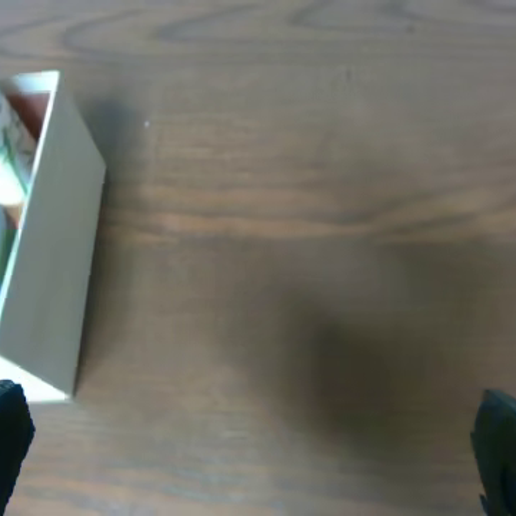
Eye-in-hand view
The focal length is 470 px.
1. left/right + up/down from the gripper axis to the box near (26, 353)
Move the gripper 11.1 cm to the left and 7.2 cm down.
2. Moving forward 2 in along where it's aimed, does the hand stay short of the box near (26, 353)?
Yes
